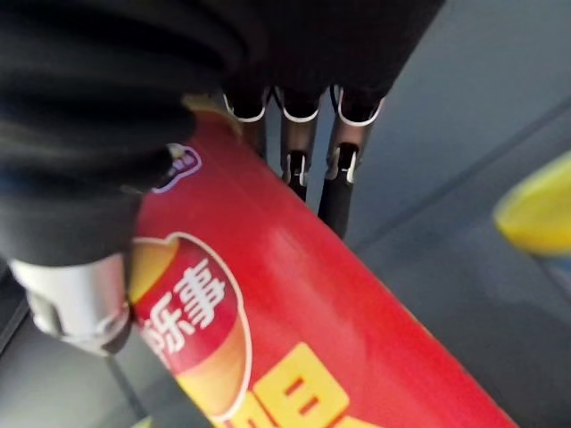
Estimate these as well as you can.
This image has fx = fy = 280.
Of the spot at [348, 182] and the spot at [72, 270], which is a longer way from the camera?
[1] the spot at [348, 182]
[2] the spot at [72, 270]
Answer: [1] the spot at [348, 182]
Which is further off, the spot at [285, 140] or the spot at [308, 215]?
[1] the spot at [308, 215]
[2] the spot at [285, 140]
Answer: [2] the spot at [285, 140]
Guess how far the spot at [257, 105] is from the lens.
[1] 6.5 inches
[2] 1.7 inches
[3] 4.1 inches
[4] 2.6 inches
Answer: [3] 4.1 inches
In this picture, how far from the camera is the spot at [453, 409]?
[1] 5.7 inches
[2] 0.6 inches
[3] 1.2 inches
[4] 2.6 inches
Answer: [4] 2.6 inches
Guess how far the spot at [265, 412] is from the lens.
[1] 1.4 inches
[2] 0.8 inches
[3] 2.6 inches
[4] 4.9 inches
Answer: [3] 2.6 inches
